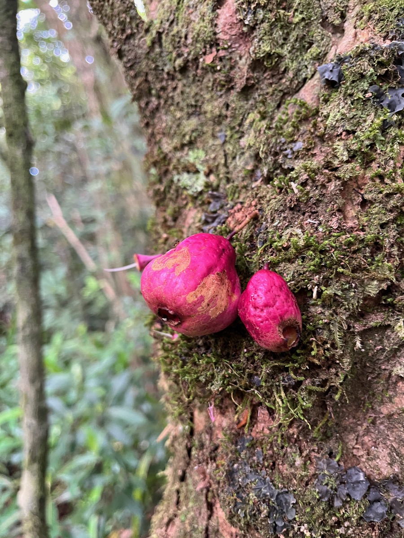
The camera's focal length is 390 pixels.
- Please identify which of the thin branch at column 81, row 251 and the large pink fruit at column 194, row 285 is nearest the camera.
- The large pink fruit.
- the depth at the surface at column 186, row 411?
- 230 millimeters.
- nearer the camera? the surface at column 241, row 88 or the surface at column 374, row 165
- The surface at column 374, row 165.
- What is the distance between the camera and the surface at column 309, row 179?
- 197 millimeters.
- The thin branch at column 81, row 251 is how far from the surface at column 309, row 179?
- 910 millimeters.
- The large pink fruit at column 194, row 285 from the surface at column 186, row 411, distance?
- 92 millimeters.
